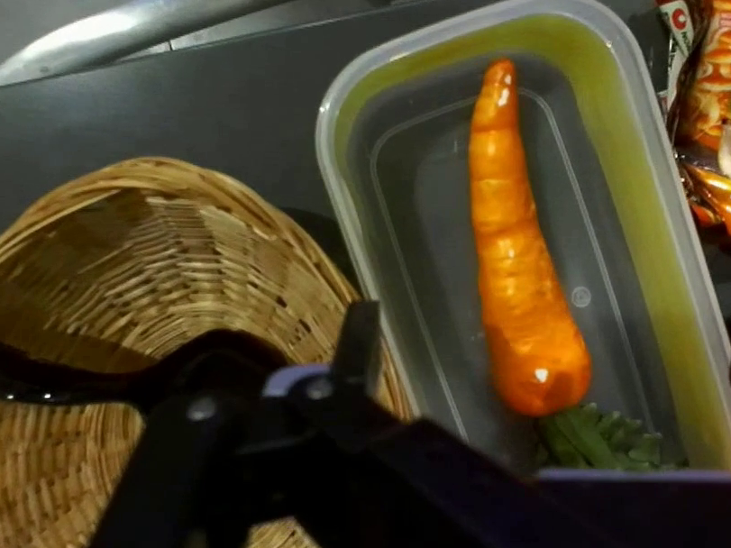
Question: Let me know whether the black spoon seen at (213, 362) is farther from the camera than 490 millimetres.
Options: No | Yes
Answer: No

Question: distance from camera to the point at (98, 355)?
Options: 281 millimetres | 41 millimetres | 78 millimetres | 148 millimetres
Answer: 281 millimetres

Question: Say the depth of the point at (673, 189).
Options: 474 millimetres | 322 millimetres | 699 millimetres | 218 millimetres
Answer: 218 millimetres

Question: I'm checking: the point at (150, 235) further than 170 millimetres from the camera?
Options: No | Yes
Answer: Yes

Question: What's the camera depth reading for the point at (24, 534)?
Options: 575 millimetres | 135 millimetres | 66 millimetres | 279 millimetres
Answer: 279 millimetres

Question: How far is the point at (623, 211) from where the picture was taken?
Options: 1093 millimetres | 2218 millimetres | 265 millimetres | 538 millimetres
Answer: 265 millimetres

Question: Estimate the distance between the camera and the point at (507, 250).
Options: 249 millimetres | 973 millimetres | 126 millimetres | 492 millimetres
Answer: 249 millimetres

